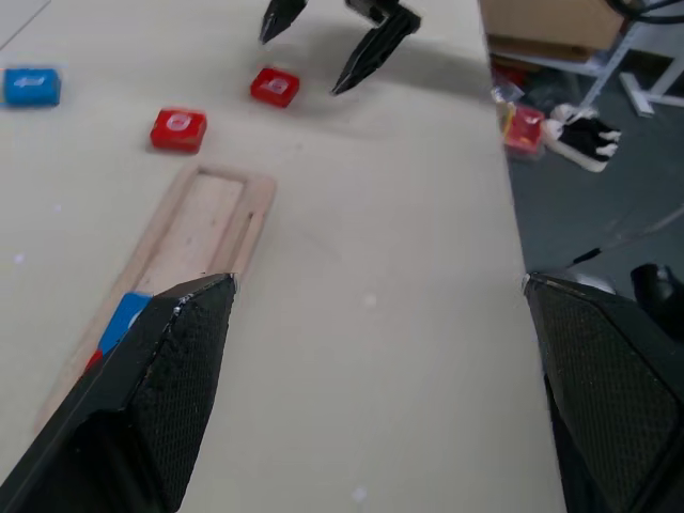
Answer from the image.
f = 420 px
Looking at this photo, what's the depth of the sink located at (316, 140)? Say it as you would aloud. Not in this picture
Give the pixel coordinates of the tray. (202, 229)
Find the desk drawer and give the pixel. Can't see any desk drawer
